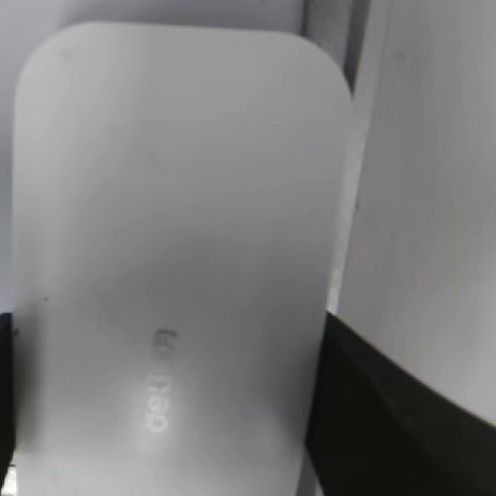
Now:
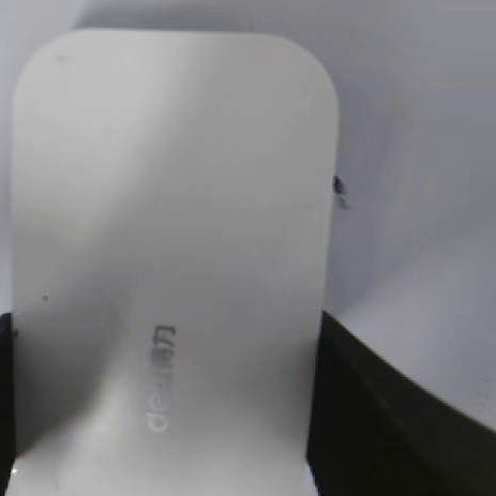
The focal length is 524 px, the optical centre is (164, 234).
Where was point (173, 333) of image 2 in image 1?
moved
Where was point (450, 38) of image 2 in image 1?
out of view
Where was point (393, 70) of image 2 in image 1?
out of view
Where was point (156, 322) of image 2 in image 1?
moved
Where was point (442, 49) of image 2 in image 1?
out of view
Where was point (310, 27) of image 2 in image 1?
out of view
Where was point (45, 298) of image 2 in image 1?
moved
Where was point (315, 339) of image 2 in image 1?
on the gripper
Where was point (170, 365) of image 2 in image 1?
moved
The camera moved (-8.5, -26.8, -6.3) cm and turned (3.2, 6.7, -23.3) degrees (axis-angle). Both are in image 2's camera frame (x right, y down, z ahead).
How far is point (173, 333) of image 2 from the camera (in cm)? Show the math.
Same point in image 1: it moved, so can't triangulate
Estimated depth ≈ 10.1 cm
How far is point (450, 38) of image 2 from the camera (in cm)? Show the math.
Same point in image 1: out of view, so can't triangulate
Estimated depth ≈ 12.6 cm
